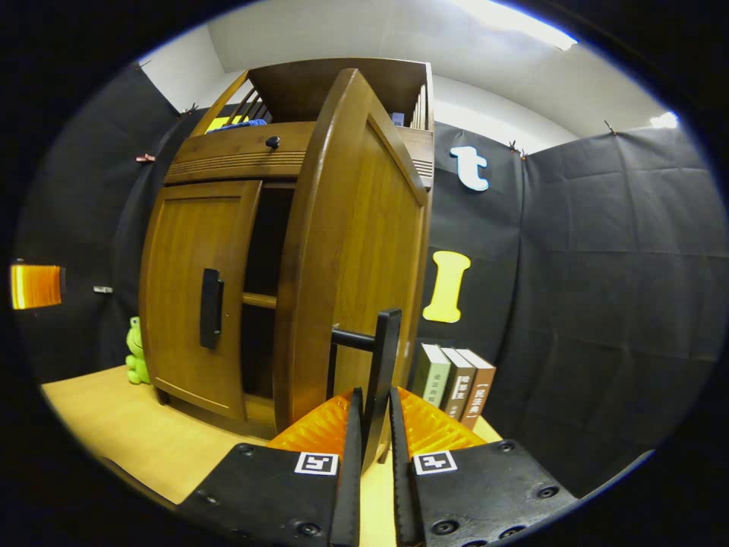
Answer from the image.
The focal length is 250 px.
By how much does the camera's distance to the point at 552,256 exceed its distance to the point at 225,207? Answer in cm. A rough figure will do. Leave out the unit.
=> 40
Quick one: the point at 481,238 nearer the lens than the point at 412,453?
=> Nope.
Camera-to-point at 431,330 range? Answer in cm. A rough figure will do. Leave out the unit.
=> 93
